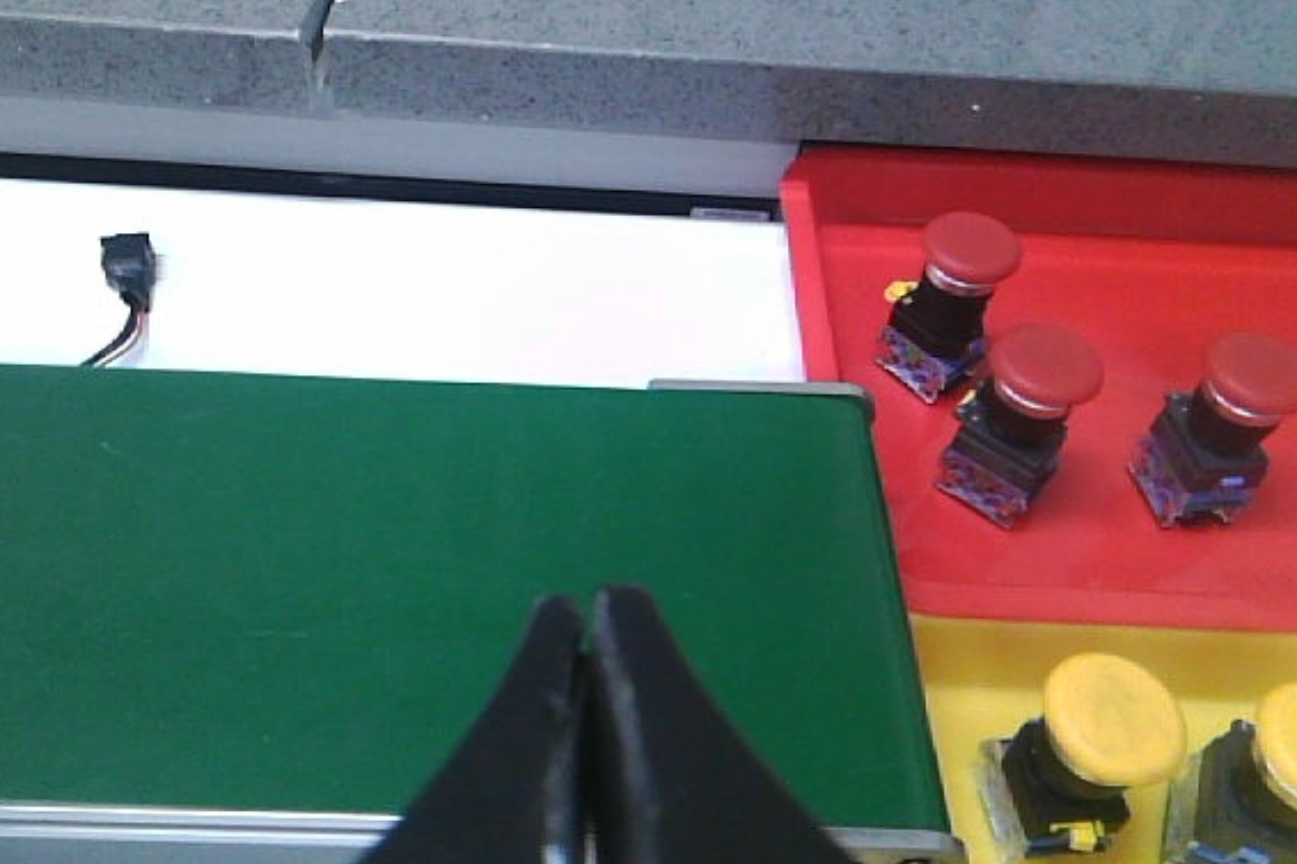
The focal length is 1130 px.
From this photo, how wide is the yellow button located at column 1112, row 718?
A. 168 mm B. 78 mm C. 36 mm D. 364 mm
C
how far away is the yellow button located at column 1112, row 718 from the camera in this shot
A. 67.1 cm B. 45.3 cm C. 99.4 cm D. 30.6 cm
D
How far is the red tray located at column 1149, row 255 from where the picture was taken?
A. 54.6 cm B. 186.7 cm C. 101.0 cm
A
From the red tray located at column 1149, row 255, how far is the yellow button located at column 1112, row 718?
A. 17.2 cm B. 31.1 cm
B
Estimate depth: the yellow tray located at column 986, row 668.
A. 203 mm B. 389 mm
B
